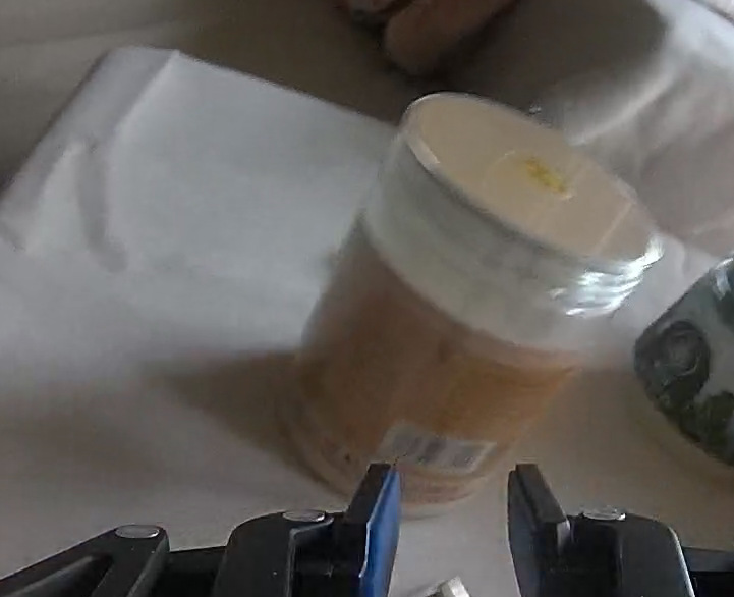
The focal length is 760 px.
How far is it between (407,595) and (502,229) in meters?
0.105

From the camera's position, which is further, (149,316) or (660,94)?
(660,94)

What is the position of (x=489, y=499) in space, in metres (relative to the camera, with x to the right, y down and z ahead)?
(0.039, 0.065, 0.239)

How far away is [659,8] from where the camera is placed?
41.5cm

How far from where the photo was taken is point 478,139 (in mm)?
190

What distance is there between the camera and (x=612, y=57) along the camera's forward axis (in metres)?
0.403

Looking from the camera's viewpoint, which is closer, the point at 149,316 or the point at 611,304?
the point at 611,304

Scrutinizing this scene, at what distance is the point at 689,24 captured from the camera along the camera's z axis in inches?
16.08

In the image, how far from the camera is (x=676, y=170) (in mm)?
425

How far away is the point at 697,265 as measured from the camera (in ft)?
1.467

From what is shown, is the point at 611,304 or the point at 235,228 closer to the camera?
the point at 611,304

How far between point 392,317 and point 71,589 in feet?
0.380

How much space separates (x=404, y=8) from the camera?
69.3cm

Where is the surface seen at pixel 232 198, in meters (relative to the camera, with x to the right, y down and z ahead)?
(-0.056, -0.041, 0.311)

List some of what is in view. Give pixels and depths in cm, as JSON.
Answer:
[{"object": "white lid", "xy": [529, 177], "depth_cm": 18.6}, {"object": "white-covered table", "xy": [164, 237], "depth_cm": 27.4}]

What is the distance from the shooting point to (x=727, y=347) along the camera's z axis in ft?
0.879

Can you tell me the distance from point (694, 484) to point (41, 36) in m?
0.497

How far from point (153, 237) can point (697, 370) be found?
212mm
